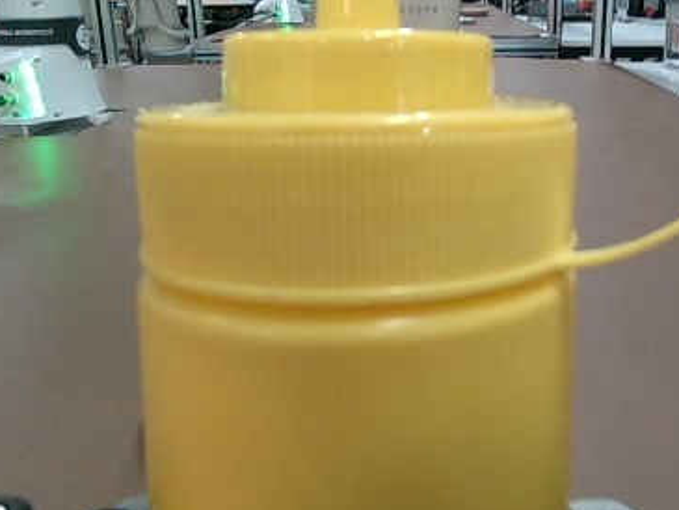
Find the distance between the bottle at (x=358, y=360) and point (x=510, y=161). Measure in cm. Close to 2.9 centimeters.
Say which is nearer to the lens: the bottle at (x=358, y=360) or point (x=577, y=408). The bottle at (x=358, y=360) is nearer.
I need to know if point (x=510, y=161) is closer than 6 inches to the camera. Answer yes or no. Yes.
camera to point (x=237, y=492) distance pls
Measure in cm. 9.2 centimeters.
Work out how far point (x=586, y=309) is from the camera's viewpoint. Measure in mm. Looks like 445 millimeters.
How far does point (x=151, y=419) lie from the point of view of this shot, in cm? Around 10.2 centimeters.
